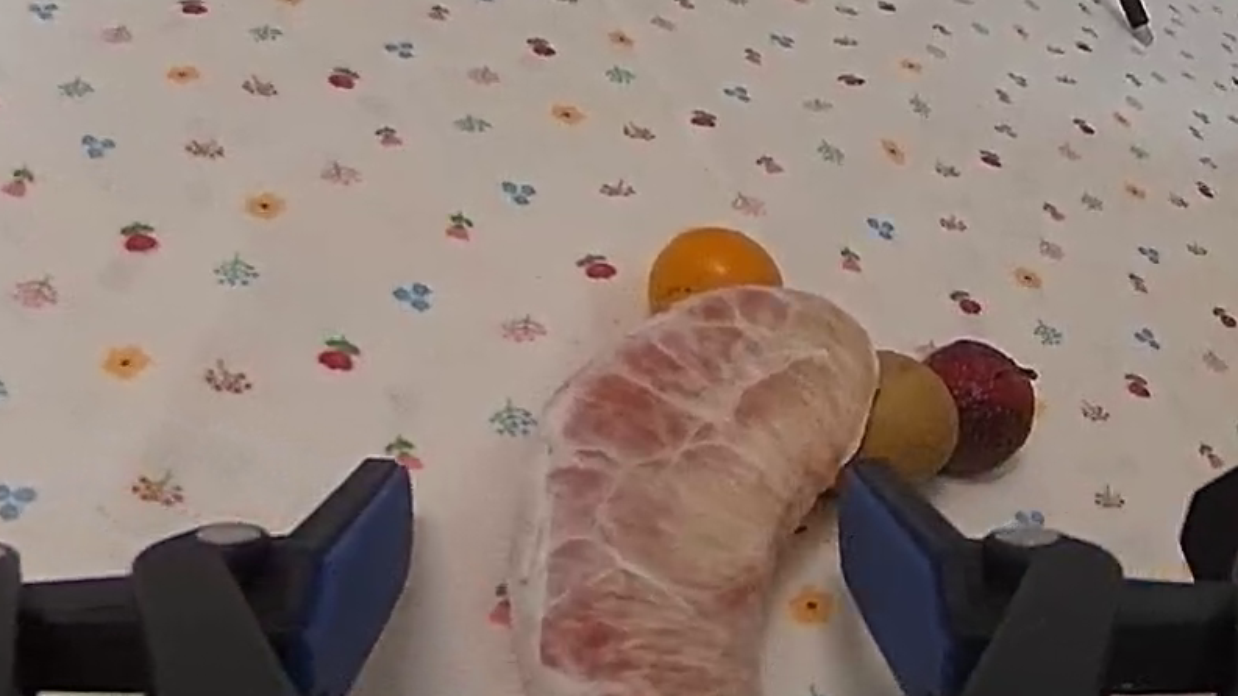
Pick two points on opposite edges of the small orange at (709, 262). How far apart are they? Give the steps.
Actual size ≈ 2.1 cm
Edges: (650, 276), (765, 250)
Size in pixels = √((765 − 650)² + (276 − 250)²) = 118 px
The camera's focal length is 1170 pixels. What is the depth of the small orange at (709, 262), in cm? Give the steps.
Depth = focal length × actual size ÷ size in pixels = 1170 × 2.1 ÷ 118 = 20.8 cm
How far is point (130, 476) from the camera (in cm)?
16.0
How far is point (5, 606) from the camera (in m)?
0.082
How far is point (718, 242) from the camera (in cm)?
21.2
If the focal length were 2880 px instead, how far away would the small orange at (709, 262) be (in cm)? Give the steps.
Depth = focal length × actual size ÷ size in pixels = 2880 × 2.1 ÷ 118 = 51.3 cm
